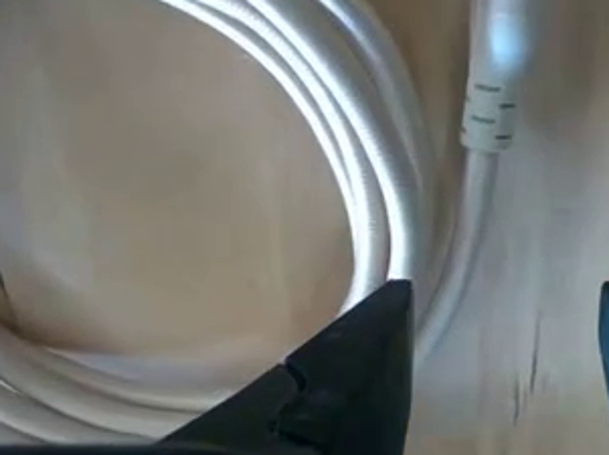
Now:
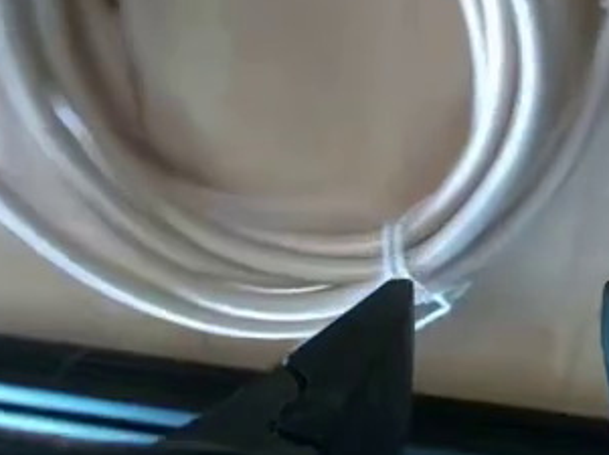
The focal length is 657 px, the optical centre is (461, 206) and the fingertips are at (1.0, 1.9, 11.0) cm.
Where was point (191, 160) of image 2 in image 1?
[62, 329]
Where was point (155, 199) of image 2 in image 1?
[4, 366]
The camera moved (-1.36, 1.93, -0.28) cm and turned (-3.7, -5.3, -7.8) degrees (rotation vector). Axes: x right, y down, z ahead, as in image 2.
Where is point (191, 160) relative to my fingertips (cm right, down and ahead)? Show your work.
Match in image 1: (62, 329)
Lens distortion: small
Without the rotation = (62, 329) rotated by (3.7, 5.3, 7.8) degrees = (134, 233)
Parallax in y = 233 − 160 = 73 px
Pixels from centre = 233 − 206 = 27 px
Depth = (focal length × move down − pixels from centre × move ahead) / parallax = (657 × 1.93 − 27 × (-0.28)) / 73 = (1268.01 − (-7.56)) / 73 = 1275.57 / 73 = 17.5 cm
Right of the camera = (x − centre x) × depth / focal length = (191 − 461) × 17.5 / 657 = -7.2 cm
Down from the camera = (y − centre y) × depth / focal length = (160 − 206) × 17.5 / 657 = -1.2 cm
From the fingertips = (right, down, depth) − fingertips = (-7.2, -1.2, 17.5) − (1.0, 1.9, 11.0) = (-8.2, -3.1, 6.5) cm
If I closed now, would that point be between the fingertips? no
